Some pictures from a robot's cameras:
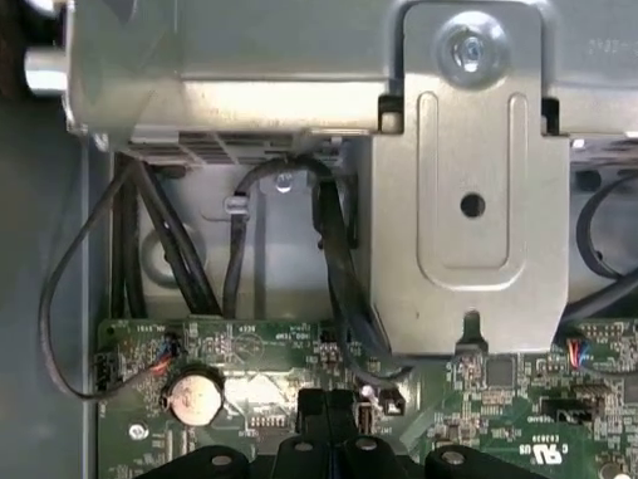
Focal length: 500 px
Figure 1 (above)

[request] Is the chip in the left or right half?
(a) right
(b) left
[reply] a
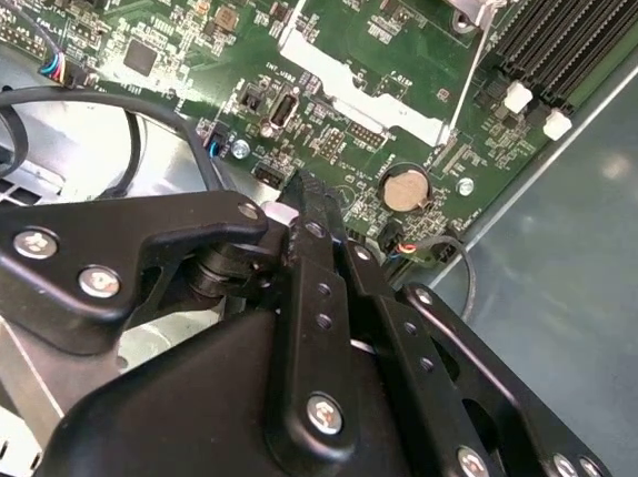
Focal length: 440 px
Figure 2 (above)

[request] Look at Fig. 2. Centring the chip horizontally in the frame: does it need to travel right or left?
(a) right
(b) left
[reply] a
